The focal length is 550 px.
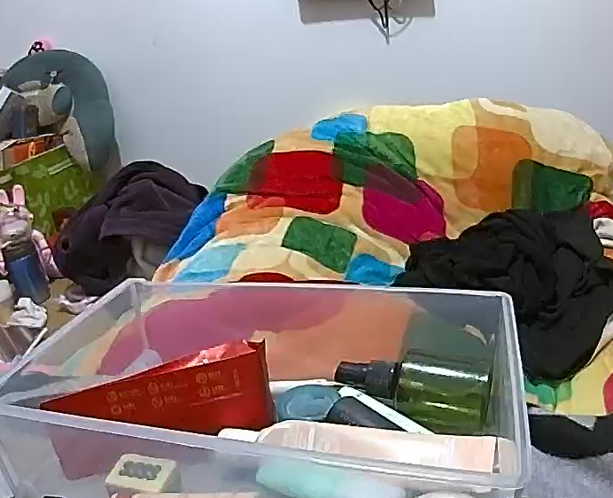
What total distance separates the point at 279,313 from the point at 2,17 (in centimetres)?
216.8

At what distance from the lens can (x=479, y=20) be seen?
5.029 feet

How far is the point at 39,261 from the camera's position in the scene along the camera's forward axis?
3.846 ft

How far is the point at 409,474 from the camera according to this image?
0.170 metres

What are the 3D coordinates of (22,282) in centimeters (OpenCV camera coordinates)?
(-64.5, 5.3, 113.5)

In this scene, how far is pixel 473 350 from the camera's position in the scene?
313mm

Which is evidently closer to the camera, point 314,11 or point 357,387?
point 357,387

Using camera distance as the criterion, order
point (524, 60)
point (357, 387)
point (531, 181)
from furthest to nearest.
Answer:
point (524, 60) → point (531, 181) → point (357, 387)

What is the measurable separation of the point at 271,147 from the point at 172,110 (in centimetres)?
105.7

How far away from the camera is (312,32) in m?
1.674

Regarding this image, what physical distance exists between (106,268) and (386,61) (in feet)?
3.567

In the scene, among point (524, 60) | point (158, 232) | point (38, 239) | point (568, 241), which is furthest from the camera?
point (524, 60)

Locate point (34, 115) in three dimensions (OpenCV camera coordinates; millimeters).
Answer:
(-952, -519, 1764)

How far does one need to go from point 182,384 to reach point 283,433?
61 millimetres

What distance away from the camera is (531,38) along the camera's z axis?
4.964ft

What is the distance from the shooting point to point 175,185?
1.191 meters

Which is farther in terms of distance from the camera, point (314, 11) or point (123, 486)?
point (314, 11)

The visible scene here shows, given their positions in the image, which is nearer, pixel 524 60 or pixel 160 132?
pixel 524 60

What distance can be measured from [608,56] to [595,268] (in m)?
1.183

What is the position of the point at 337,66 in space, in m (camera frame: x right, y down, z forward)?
(0.104, -0.592, 1.705)

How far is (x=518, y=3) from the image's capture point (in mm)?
1479

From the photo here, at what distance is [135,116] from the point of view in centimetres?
191.9

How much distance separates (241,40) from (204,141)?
0.390 meters
